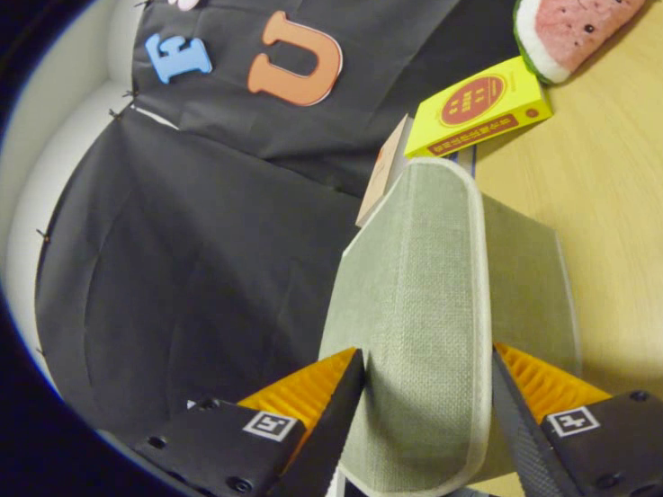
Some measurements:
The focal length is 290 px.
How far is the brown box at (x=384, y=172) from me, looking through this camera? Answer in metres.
0.572 m
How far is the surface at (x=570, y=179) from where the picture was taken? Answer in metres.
0.227 m
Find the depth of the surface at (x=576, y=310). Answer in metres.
0.178 m
